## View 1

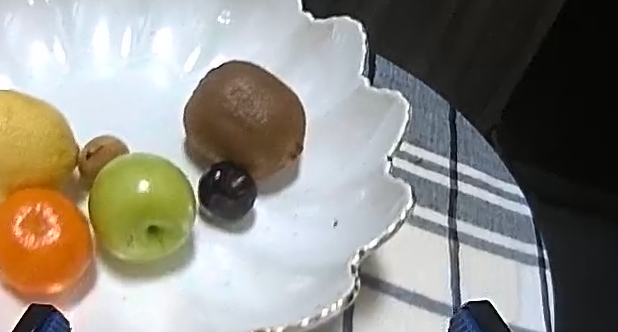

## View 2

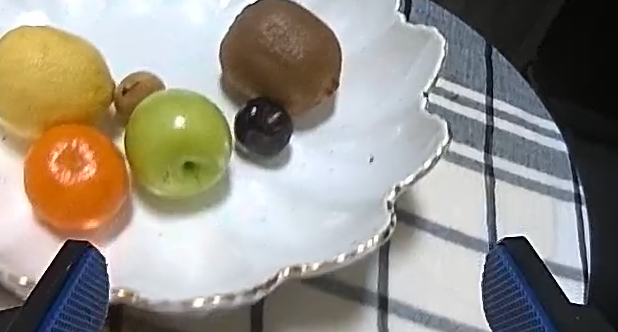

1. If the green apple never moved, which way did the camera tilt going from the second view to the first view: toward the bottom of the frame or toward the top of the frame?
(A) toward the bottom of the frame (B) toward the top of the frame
B
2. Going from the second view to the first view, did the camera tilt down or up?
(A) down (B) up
B
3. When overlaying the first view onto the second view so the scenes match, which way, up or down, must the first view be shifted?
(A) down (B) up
B
